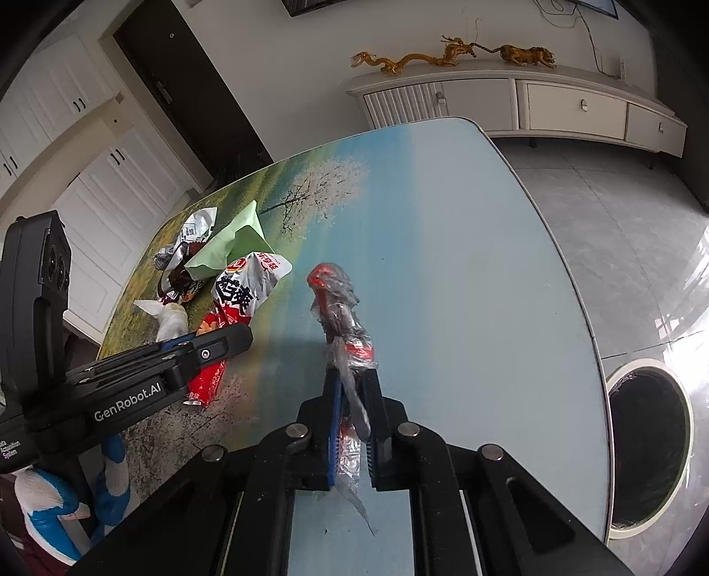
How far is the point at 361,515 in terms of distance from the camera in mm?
102

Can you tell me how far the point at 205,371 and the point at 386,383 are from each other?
106mm

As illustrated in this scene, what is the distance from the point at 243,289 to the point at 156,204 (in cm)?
223.6

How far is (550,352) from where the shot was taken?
109 millimetres

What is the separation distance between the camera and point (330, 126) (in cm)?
113.1

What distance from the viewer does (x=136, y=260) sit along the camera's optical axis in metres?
1.52

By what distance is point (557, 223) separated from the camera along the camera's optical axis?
0.65 meters

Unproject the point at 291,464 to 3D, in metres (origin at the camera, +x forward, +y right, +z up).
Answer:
(0.066, -0.017, -0.044)

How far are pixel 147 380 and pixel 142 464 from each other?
16.8cm

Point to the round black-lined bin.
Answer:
[647,448]

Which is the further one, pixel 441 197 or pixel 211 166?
pixel 211 166

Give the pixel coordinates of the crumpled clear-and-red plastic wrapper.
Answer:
[339, 305]

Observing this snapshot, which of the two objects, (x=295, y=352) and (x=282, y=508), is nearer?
(x=282, y=508)

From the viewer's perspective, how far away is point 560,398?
0.315 feet

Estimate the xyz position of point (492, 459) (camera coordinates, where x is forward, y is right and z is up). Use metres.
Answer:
(0.061, 0.040, -0.043)

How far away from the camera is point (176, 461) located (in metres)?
0.15

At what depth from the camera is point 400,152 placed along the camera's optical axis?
0.819ft

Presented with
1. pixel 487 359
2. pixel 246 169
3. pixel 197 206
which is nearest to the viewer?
pixel 487 359

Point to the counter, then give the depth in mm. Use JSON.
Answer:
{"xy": [465, 266], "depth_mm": 154}

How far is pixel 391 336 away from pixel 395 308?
0.02m
